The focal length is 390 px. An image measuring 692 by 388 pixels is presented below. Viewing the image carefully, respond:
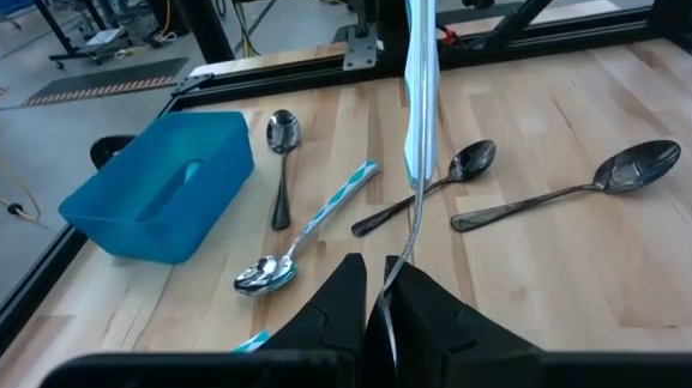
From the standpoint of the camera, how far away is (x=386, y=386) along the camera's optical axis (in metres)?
0.081

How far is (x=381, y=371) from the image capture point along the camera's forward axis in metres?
0.082

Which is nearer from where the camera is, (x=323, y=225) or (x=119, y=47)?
(x=323, y=225)

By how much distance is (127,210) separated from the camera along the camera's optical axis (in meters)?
0.434

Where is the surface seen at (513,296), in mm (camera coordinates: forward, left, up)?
(287, -124, -76)

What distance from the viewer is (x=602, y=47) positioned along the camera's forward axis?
0.545m

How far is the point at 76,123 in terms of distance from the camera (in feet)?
9.164

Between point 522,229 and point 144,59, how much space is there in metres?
4.024

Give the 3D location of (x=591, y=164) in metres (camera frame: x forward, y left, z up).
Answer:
(0.377, -0.237, 0.028)

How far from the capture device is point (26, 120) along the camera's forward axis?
9.844ft

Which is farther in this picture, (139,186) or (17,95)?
(17,95)

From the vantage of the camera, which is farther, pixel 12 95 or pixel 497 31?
pixel 12 95

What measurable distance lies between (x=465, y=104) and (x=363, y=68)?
17.0 cm

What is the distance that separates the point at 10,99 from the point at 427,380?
4.588 meters

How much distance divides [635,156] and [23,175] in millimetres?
3048

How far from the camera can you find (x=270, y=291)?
0.329 meters

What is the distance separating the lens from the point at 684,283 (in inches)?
10.69

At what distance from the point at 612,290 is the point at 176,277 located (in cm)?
36.0

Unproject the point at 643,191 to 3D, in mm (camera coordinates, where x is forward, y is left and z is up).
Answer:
(341, -260, 3)

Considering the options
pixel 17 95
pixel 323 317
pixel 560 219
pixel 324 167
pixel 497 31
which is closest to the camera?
pixel 323 317

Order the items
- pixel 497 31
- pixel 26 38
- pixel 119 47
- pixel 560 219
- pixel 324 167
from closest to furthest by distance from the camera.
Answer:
pixel 560 219
pixel 324 167
pixel 497 31
pixel 119 47
pixel 26 38

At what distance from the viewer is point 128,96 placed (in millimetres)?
3000

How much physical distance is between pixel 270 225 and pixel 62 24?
16.230 ft
